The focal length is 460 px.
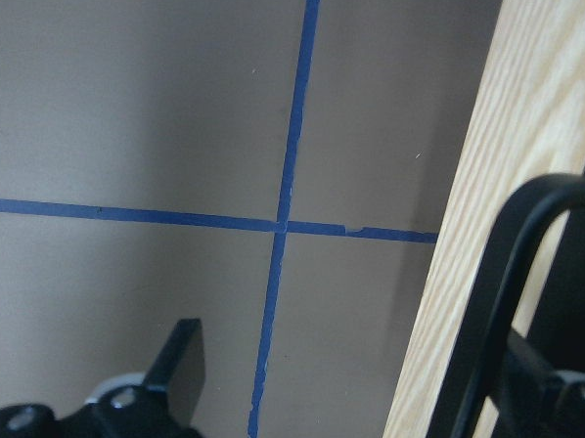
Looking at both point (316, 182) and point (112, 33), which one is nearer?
point (112, 33)

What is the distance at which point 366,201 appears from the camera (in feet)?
1.249

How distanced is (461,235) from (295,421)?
284 millimetres

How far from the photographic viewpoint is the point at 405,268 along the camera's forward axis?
40.5 centimetres

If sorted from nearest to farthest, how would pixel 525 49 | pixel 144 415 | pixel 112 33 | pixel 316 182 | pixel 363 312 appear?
1. pixel 144 415
2. pixel 525 49
3. pixel 112 33
4. pixel 316 182
5. pixel 363 312

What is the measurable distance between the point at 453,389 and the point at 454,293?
0.108 m

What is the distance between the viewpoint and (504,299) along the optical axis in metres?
0.116

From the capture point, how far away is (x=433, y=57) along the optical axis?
35.5cm

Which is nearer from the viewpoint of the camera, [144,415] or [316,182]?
[144,415]

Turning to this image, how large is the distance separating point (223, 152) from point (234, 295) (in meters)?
0.121

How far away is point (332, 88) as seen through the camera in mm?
350

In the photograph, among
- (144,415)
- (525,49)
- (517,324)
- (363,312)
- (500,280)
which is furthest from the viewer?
(363,312)

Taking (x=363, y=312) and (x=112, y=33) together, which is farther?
(x=363, y=312)

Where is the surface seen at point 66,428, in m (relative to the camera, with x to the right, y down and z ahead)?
(-0.048, 0.045, 0.099)

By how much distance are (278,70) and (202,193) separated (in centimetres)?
10.9

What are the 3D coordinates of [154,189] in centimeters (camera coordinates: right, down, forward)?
(-10.5, -2.3, 35.0)

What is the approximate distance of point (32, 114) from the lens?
32.2 centimetres

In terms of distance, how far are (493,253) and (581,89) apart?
0.322 feet

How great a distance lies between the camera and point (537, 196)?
0.114 meters

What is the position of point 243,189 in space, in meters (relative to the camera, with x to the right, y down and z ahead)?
(-0.039, -0.023, 0.361)

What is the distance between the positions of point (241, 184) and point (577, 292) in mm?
259

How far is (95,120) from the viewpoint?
33.0cm

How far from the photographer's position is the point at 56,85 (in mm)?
319
